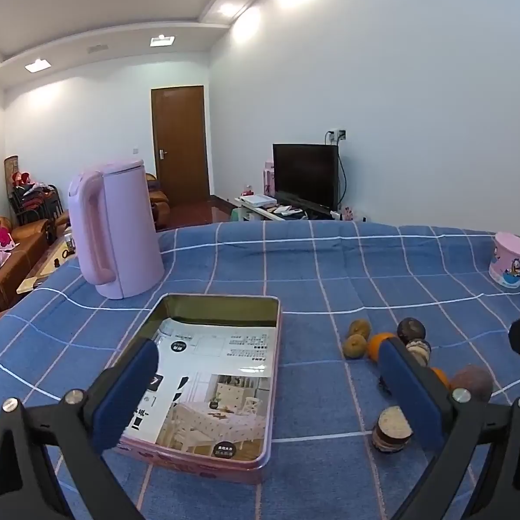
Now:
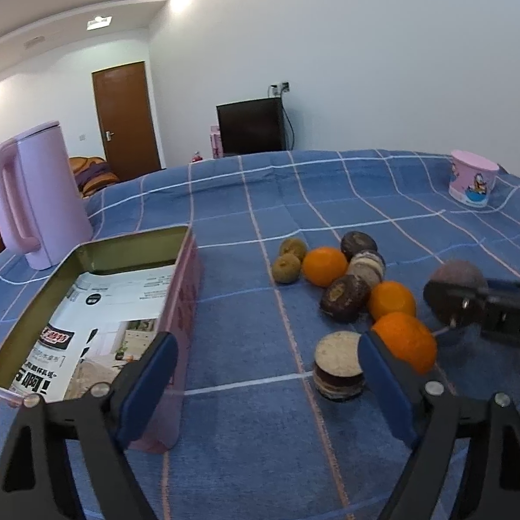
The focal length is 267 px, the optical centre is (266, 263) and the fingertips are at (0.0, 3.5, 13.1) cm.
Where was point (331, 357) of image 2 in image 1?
[390, 424]
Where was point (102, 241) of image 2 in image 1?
[195, 296]
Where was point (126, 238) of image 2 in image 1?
[219, 297]
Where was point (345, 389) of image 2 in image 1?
[395, 446]
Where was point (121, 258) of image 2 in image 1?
[206, 311]
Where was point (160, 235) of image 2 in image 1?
[251, 301]
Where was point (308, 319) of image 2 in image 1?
[370, 391]
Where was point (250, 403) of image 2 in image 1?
[326, 451]
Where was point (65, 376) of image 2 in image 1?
[159, 416]
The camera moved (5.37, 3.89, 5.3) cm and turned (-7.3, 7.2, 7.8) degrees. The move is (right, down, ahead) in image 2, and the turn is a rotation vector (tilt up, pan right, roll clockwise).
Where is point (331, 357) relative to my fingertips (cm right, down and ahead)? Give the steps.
Match in image 1: (390, 424)
Lens distortion: too large to triangulate
Depth ≈ 13.6 cm
Right of the camera ≈ 3.5 cm
Down from the camera ≈ 5.1 cm
Offset = (right, down, depth) - fingertips = (3.5, 5.1, 13.6) - (0.0, 3.5, 13.1) = (3.5, 1.6, 0.5) cm
Between the fingers? maybe
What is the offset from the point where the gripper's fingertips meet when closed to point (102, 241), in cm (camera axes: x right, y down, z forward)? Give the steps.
Match in image 1: (195, 296)
Lens distortion: too large to triangulate
Depth ≈ 25.4 cm
Right of the camera ≈ -18.2 cm
Down from the camera ≈ -2.4 cm
Offset = (right, down, depth) - fingertips = (-18.2, -2.4, 25.4) - (0.0, 3.5, 13.1) = (-18.2, -5.9, 12.3) cm
Between the fingers? no
